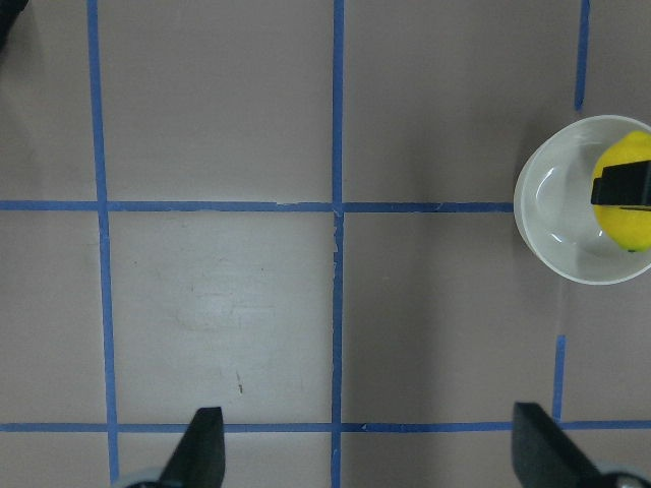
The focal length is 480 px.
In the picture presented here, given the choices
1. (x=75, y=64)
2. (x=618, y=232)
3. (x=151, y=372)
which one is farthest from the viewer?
(x=151, y=372)

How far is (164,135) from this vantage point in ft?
1.571

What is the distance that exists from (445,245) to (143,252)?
1.036ft

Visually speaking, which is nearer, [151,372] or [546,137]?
[546,137]

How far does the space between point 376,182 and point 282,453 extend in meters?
0.321

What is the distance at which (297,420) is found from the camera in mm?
530

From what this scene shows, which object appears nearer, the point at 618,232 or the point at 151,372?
the point at 618,232

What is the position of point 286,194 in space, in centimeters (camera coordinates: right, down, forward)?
(-4.9, -5.0, 49.0)

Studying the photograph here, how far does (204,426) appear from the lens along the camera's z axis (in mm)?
130

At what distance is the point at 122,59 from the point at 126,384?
1.119 ft

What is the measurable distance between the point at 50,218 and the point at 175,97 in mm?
182

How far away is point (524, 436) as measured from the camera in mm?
133

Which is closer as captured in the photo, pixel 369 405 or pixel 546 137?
pixel 546 137

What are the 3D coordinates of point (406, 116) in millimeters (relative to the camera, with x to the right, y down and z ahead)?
(73, -127, 479)

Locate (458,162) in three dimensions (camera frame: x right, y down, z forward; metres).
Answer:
(0.127, -0.083, 0.487)

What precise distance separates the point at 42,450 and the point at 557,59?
69.4 centimetres

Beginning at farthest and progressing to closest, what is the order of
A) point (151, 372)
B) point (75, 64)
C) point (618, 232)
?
point (151, 372), point (75, 64), point (618, 232)

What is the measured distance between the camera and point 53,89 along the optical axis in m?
0.470

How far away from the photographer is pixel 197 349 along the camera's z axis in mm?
516

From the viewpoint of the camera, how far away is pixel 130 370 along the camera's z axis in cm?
51.8

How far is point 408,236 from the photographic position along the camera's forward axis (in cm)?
49.9

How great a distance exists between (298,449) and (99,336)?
25.3 cm

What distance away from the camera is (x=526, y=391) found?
1.734 ft
